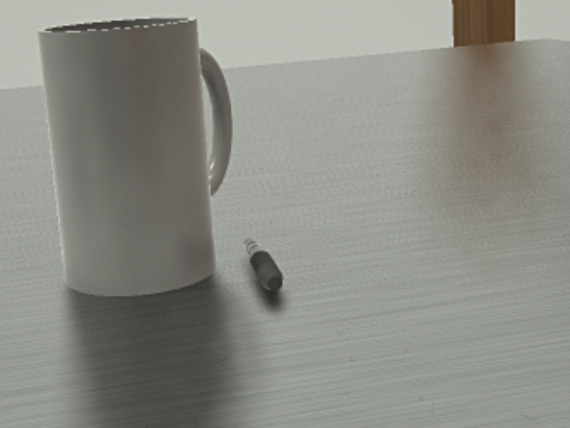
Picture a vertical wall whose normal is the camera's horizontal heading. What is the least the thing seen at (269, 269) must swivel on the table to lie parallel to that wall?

79 degrees

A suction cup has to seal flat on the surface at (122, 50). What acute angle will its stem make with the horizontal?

0 degrees

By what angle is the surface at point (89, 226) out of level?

90 degrees

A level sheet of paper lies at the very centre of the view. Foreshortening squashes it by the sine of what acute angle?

14 degrees

